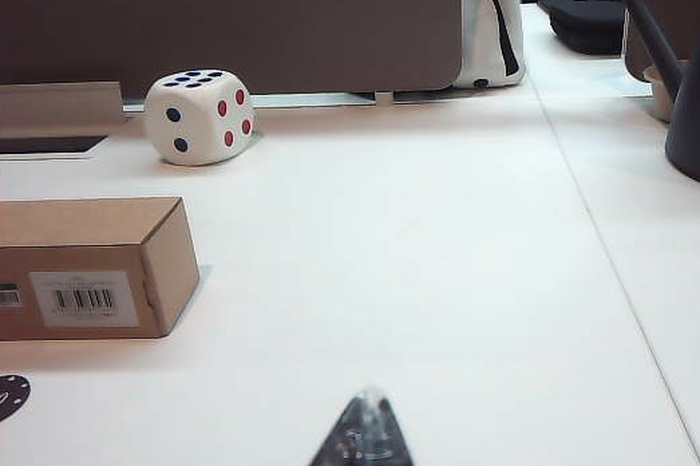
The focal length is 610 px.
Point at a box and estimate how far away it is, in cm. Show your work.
Position in the image: (95, 268)
Edges: (92, 200), (94, 338)
Apparent size = sqrt((94 - 92)^2 + (338 - 200)^2) = 138 px
Actual size ≈ 8.9 cm
Depth = focal length * actual size / apparent size = 610 * 8.9 / 138 = 39.3 cm
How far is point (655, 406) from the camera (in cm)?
31.5
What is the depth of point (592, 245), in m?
0.457
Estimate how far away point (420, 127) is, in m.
0.702
